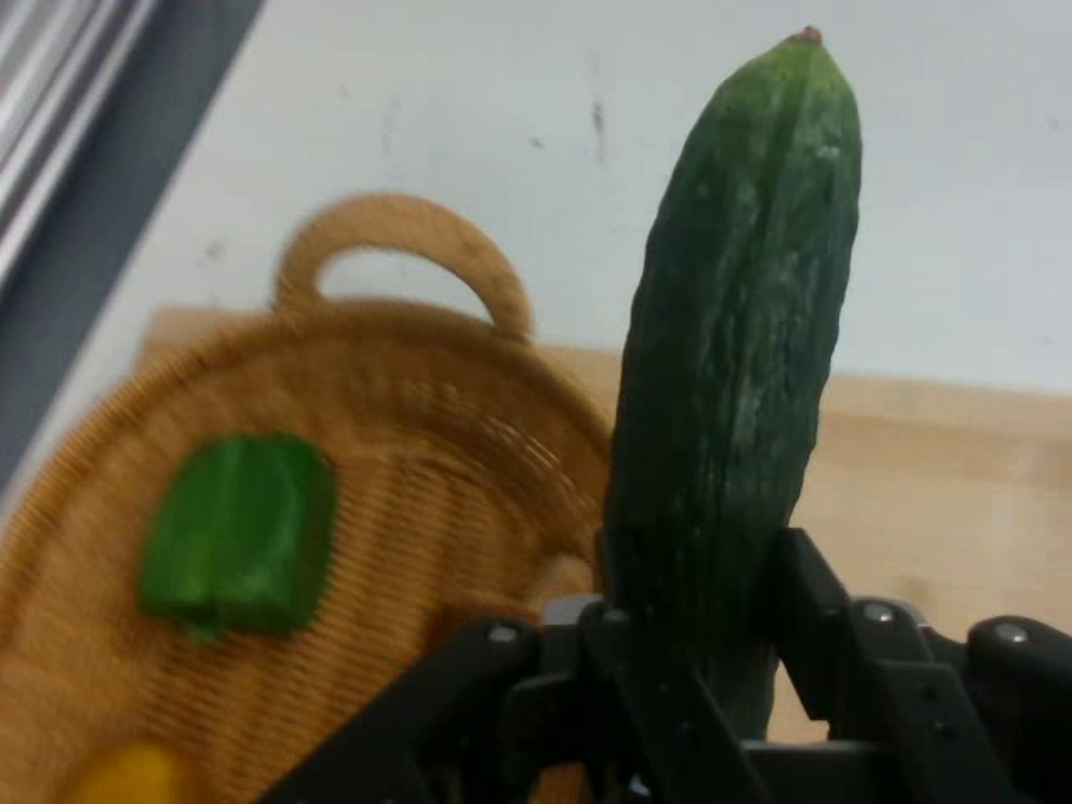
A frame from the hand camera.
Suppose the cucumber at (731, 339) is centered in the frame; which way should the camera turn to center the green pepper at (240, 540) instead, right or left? left
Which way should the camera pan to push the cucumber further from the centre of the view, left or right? left
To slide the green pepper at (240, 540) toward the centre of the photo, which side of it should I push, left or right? left
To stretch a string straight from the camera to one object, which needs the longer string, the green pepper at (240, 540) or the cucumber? the green pepper
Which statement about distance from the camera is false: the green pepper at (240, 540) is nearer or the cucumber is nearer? the green pepper is nearer
